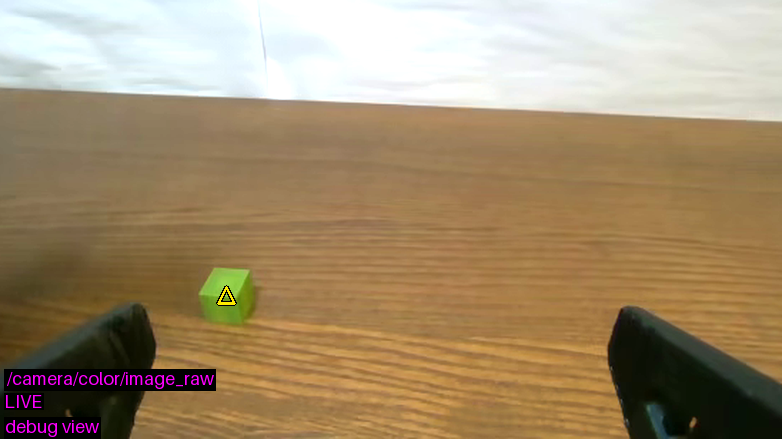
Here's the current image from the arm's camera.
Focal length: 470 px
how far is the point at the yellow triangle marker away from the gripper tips 0.235 m
